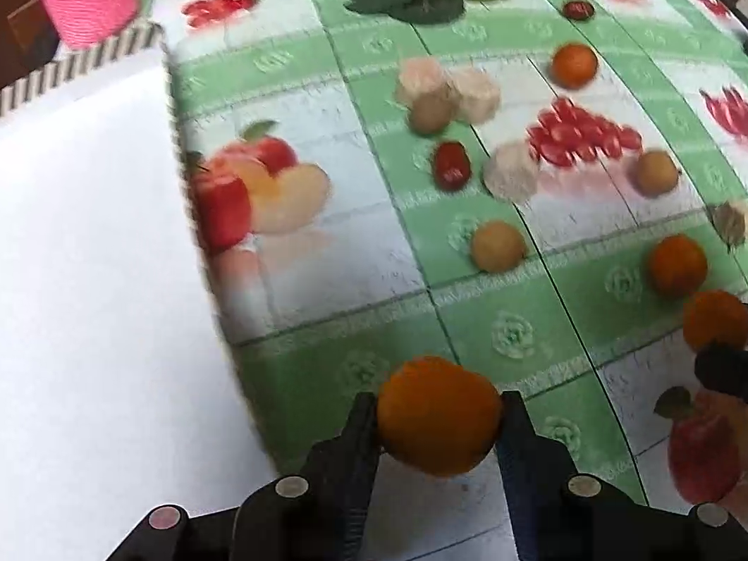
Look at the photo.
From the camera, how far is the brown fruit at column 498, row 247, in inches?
7.3
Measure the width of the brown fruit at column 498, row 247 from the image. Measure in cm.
2.4
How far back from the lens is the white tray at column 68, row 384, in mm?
140
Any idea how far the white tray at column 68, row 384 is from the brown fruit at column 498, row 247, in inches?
8.2
